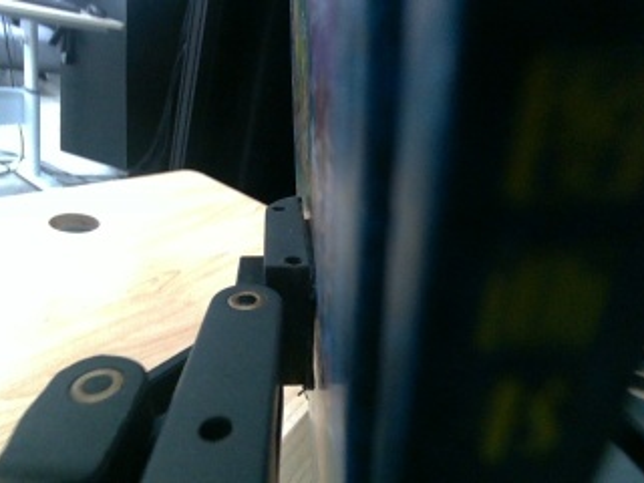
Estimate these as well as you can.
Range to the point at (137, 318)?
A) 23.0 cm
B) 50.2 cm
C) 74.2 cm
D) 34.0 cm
D) 34.0 cm

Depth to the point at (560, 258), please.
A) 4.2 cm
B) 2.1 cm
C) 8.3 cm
A) 4.2 cm

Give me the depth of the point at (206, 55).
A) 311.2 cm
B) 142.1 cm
B) 142.1 cm

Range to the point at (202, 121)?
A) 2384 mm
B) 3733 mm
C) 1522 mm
C) 1522 mm

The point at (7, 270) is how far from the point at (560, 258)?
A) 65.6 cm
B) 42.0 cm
B) 42.0 cm

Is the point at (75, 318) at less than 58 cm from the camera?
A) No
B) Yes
B) Yes

